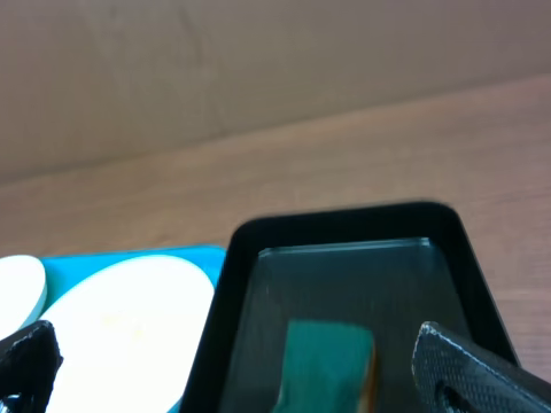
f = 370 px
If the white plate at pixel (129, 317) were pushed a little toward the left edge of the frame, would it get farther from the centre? Yes.
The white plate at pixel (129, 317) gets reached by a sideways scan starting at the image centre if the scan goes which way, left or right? Left.
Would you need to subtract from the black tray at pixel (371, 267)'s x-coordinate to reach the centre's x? Yes.
